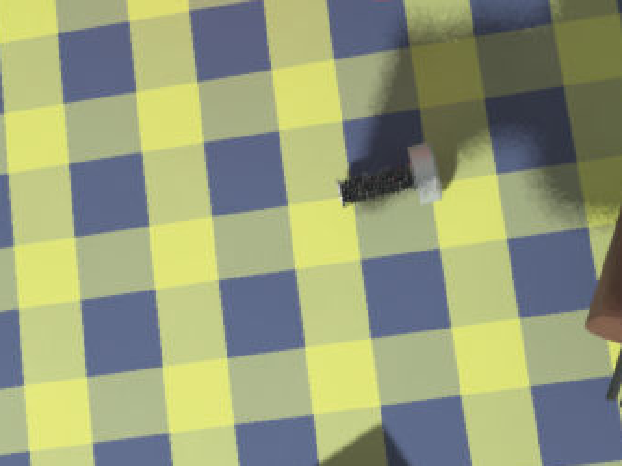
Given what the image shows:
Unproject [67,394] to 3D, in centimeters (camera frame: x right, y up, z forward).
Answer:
(-6.5, -4.3, 25.3)

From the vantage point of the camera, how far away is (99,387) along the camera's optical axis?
0.252 m

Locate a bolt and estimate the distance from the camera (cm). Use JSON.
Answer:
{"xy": [398, 179], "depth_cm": 24.0}

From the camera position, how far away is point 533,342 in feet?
0.782

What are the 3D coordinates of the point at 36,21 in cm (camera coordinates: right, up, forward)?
(-7.8, 6.0, 27.4)

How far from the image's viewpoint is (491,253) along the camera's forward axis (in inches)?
9.61

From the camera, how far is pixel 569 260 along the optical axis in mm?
241

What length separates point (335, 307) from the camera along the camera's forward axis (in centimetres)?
24.7

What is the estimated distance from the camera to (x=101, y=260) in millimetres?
258

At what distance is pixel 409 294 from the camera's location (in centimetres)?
24.5

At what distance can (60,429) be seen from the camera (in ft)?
0.824
